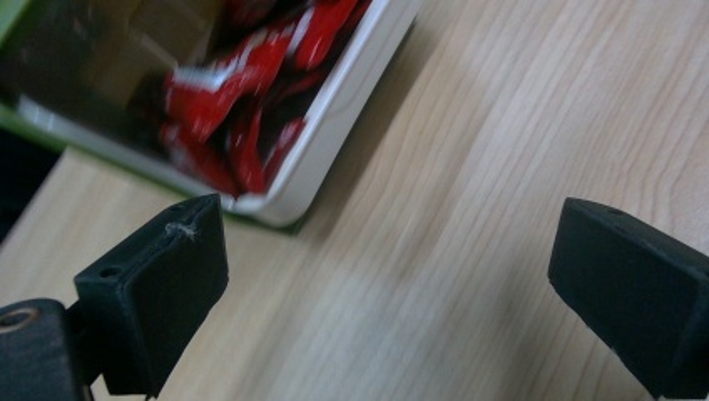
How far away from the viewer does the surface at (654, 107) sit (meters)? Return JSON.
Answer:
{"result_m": 0.131}
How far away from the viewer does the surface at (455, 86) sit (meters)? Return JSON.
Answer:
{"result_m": 0.176}
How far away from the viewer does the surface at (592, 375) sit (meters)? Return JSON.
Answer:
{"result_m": 0.113}
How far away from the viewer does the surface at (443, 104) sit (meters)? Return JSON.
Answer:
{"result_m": 0.176}
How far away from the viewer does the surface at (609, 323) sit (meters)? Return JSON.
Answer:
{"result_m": 0.074}
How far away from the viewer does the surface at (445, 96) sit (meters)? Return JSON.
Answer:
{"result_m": 0.177}
